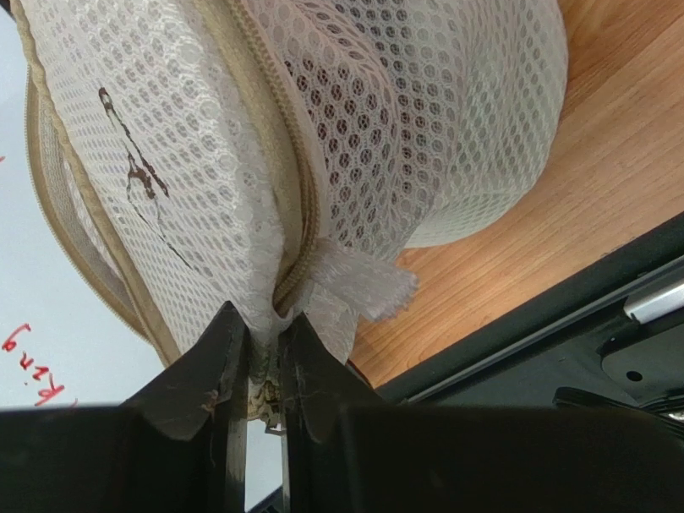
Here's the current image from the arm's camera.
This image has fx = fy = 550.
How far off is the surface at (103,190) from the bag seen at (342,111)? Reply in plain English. Measured in 3D, the distance from the bag seen at (342,111) to the surface at (103,190) is 0.083 m.
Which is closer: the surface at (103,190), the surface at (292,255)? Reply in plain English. Depth-wise, of the surface at (103,190) and the surface at (292,255), the nearer is the surface at (292,255).
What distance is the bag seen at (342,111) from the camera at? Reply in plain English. The depth of the bag seen at (342,111) is 0.121 m.
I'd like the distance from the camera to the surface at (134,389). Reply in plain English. Relative to the camera, the surface at (134,389) sits at a depth of 0.345 m.
